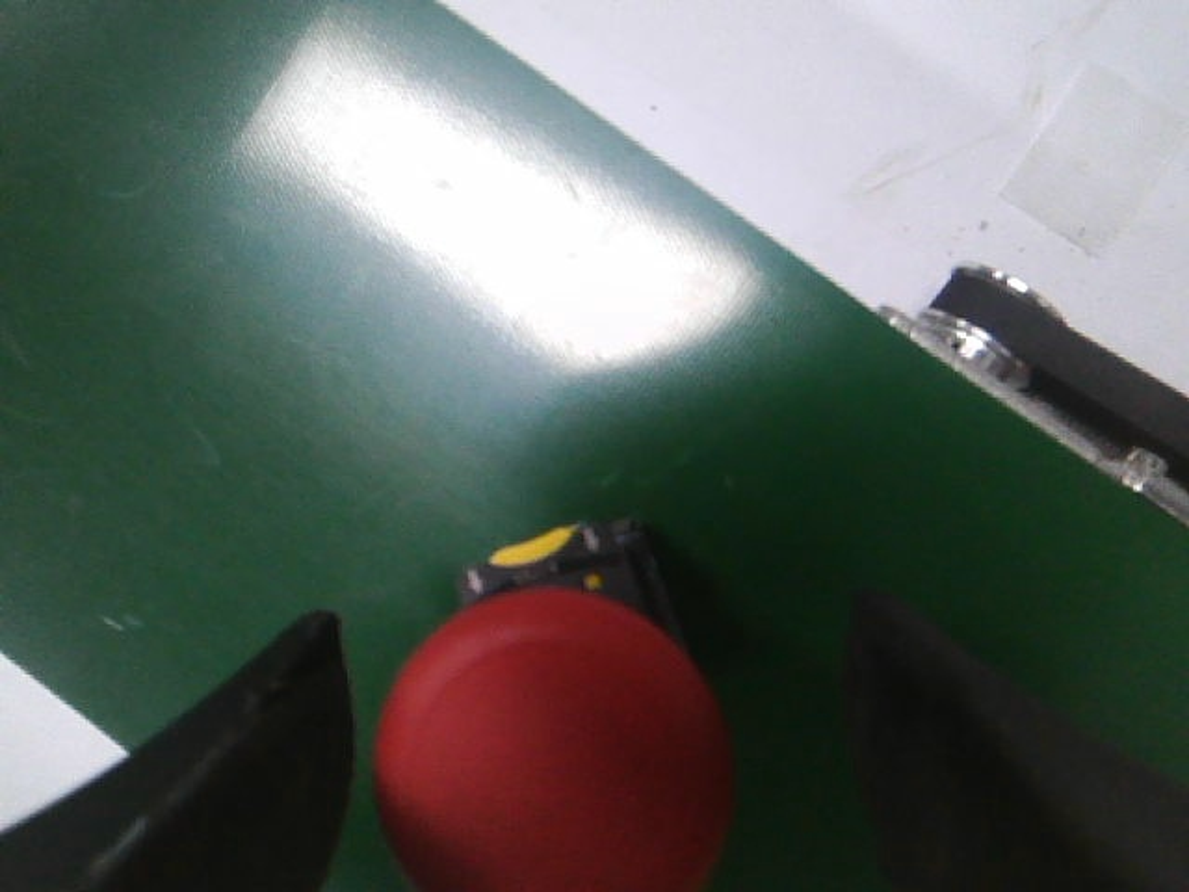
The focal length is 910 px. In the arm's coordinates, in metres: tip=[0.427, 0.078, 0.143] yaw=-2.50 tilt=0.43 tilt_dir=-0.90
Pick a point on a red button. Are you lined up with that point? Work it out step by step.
Red button: pixel (556, 753)
Spot straight below the gripper: (611, 675)
Gap right in the image ≈ -0.006 m
Gap up in the image ≈ -0.005 m
Image right, in the arm's axes = (cos(yaw), sin(yaw)) = (cos(-2.50), sin(-2.50)) = (-0.801, -0.598)
Image up, in the arm's axes = (-sin(yaw), cos(yaw)) = (0.598, -0.801)
Move = gap right * image right + gap up * image up = -0.006 * (-0.801, -0.598) + (-0.005) * (0.598, -0.801) = (0.002, 0.008) m
Goal = tip + move = (0.427, 0.078) + (0.002, 0.008) = (0.429, 0.086) m
Length of the move = sqrt(0.002^2 + 0.008^2) = 0.008 m
Lined up (within 0.02 m)? 0.008 < 0.02, so yes
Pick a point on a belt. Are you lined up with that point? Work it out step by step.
Belt: pixel (281, 335)
Spot straight below the gripper: (611, 675)
Gap right in the image ≈ -0.060 m
Gap up in the image ≈ 0.053 m
Image right, in the arm's axes = (cos(yaw), sin(yaw)) = (cos(-2.50), sin(-2.50)) = (-0.801, -0.598)
Image up, in the arm's axes = (-sin(yaw), cos(yaw)) = (0.598, -0.801)
Move = gap right * image right + gap up * image up = -0.060 * (-0.801, -0.598) + 0.053 * (0.598, -0.801) = (0.080, -0.007) m
Goal = tip + move = (0.427, 0.078) + (0.080, -0.007) = (0.507, 0.071) m
Length of the move = sqrt(0.080^2 + (-0.007)^2) = 0.080 m
Lined up (within 0.02 m)? 0.080 >= 0.02, so no
